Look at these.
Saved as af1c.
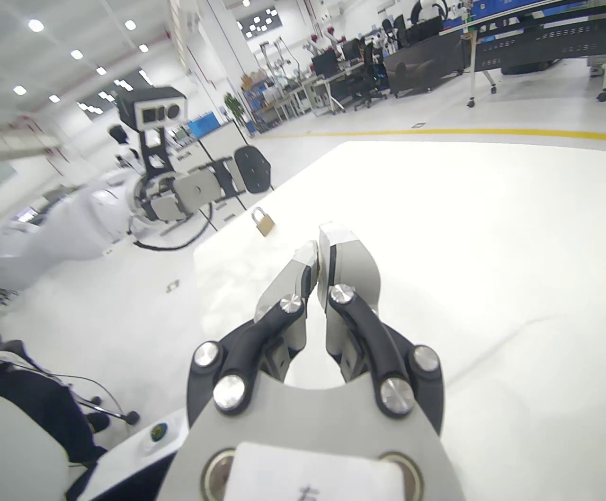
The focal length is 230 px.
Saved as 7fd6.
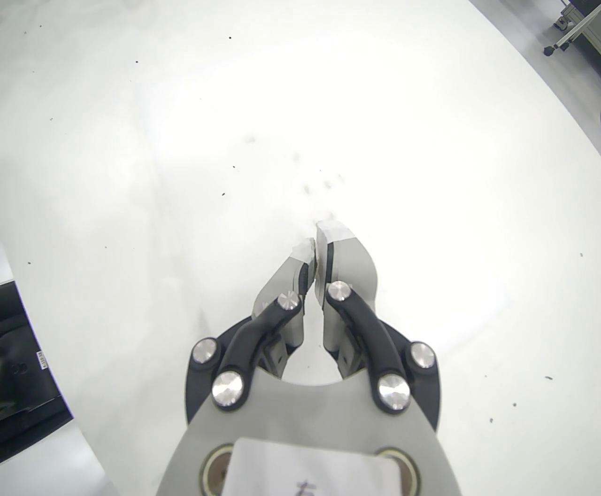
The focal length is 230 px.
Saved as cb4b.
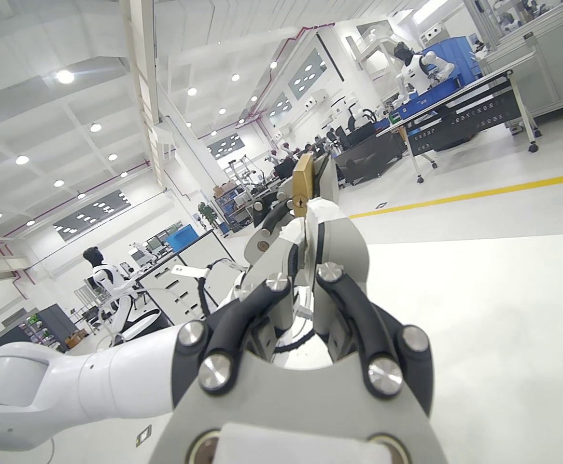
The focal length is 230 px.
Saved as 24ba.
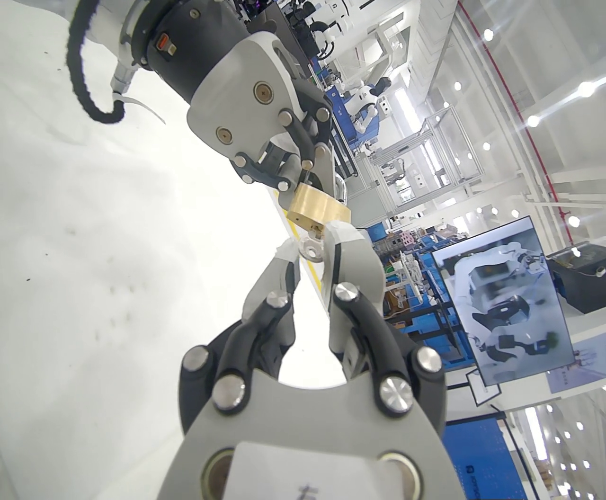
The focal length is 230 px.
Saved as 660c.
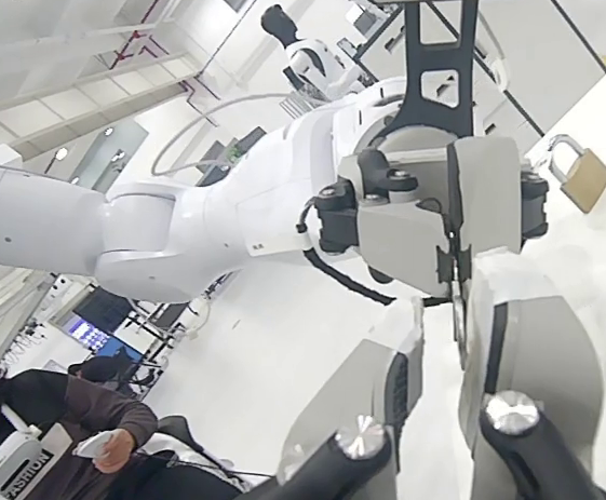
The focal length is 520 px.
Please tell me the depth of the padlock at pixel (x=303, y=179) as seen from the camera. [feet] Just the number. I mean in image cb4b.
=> 0.6
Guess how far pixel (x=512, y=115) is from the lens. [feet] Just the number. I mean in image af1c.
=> 5.9
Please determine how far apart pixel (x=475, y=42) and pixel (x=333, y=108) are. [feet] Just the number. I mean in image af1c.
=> 10.5
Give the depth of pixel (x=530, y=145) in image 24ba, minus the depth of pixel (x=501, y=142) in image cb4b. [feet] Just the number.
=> 7.0
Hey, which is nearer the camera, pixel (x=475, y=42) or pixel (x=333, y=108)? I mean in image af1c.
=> pixel (x=475, y=42)
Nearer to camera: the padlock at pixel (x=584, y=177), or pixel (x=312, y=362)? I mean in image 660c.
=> padlock at pixel (x=584, y=177)
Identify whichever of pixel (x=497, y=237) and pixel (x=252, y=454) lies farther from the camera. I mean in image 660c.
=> pixel (x=252, y=454)
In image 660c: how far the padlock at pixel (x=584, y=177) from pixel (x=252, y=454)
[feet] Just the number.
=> 8.8
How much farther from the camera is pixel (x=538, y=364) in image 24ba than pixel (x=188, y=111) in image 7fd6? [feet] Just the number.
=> 5.2
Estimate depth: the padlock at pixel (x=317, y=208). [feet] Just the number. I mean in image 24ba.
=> 0.5
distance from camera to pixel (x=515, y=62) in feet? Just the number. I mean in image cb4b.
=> 4.8
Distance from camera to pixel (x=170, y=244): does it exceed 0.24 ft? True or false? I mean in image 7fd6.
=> True.
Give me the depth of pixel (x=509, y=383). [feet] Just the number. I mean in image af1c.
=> 0.5
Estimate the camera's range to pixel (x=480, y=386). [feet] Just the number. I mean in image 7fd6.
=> 0.6
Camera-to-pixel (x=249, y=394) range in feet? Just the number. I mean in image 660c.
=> 11.2
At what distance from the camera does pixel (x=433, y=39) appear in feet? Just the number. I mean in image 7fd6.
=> 0.8
